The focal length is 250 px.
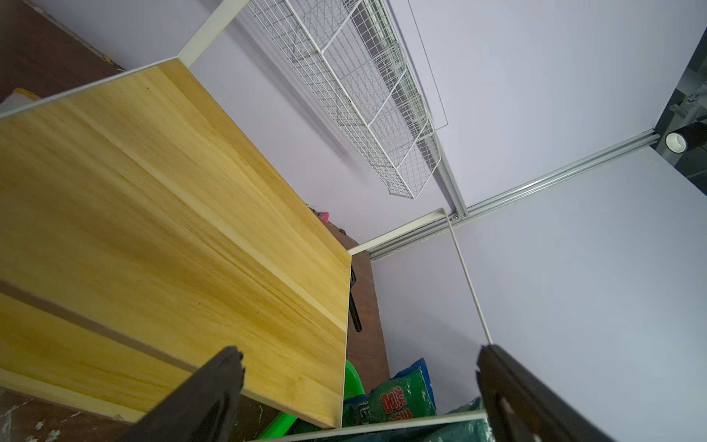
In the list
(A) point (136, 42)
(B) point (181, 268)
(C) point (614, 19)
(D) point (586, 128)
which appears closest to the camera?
(B) point (181, 268)

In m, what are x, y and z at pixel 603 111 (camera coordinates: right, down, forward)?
(0.639, -0.259, 0.642)

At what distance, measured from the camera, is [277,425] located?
29.5 cm

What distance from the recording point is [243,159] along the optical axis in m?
0.250

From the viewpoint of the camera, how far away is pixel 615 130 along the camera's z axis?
705mm

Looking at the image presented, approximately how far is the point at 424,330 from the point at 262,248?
2.461 feet

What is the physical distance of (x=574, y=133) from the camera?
68.4 centimetres

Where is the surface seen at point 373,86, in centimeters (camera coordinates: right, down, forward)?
(3.6, -26.4, 53.1)

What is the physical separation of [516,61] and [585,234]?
53.1 cm

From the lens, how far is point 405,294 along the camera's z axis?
0.903 m

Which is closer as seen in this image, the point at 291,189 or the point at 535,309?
the point at 291,189

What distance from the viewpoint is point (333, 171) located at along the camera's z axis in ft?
2.285

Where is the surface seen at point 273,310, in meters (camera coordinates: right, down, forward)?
(-0.072, 0.074, 0.214)

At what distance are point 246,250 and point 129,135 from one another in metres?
0.107

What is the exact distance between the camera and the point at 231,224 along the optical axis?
0.209 m

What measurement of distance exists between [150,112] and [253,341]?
0.176 metres

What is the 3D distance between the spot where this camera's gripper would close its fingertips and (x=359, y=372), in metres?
0.645

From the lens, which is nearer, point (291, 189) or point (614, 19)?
point (291, 189)

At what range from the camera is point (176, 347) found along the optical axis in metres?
0.145

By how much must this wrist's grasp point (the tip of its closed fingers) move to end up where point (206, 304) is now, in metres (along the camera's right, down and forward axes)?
(-0.101, 0.004, 0.072)

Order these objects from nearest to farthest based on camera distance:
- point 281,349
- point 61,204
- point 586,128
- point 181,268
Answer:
point 61,204 → point 181,268 → point 281,349 → point 586,128

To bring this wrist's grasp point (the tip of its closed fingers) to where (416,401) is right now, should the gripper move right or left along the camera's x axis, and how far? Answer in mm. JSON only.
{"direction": "right", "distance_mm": 82}

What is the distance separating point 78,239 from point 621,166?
1.135 metres

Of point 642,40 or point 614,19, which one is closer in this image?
point 614,19

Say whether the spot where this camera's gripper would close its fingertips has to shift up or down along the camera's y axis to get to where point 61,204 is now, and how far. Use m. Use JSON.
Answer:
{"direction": "up", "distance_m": 0.057}

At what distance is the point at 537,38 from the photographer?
0.479m

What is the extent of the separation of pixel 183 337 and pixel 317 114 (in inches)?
19.68
